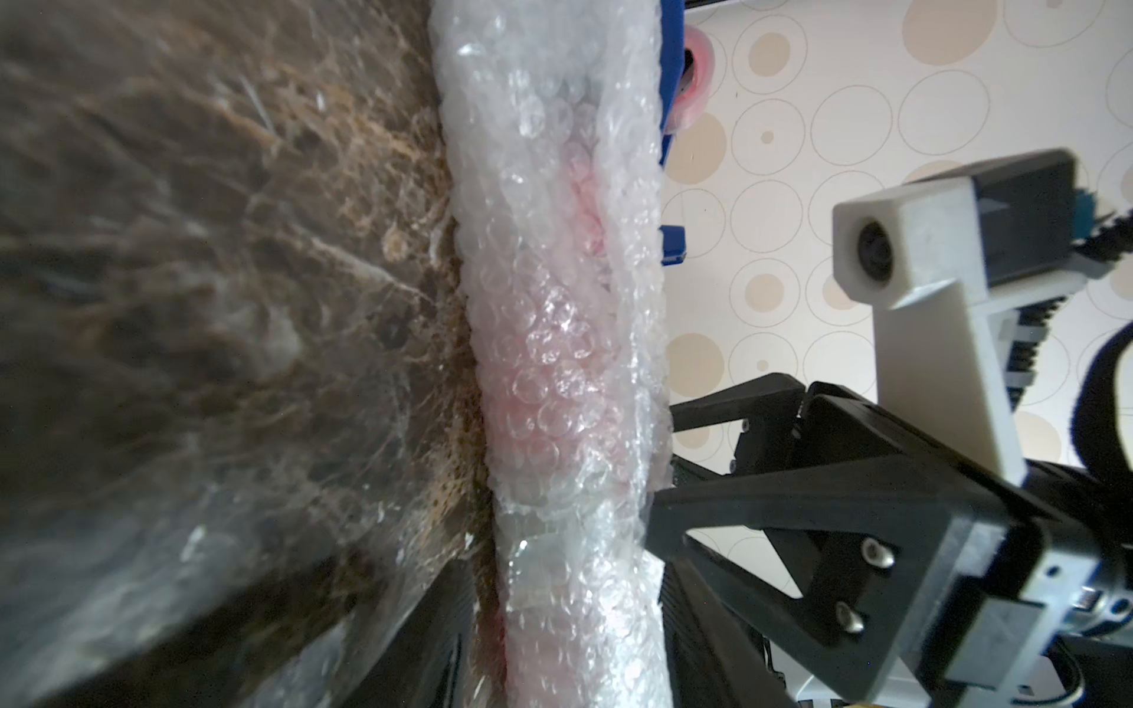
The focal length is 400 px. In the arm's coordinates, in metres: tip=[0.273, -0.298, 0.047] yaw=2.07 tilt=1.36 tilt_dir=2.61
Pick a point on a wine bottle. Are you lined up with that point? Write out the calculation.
Wine bottle: at (540, 398)
Where the gripper would land if it went straight down: (428, 561)
Gap right in the image ≈ 0.009 m
Gap up in the image ≈ 0.040 m
Image right, in the arm's axes = (cos(yaw), sin(yaw)) = (cos(2.07), sin(2.07)) = (-0.479, 0.878)
Image up, in the arm's axes = (-sin(yaw), cos(yaw)) = (-0.878, -0.479)
Move = gap right × image right + gap up × image up = 0.009 × (-0.479, 0.878) + 0.040 × (-0.878, -0.479) = (-0.039, -0.011) m
New position = tip + move = (0.273, -0.298) + (-0.039, -0.011) = (0.234, -0.309) m
Distance to move = √((-0.039)² + (-0.011)²) = 0.041 m
Lined up (within 0.02 m)? 0.041 ≥ 0.02, so no
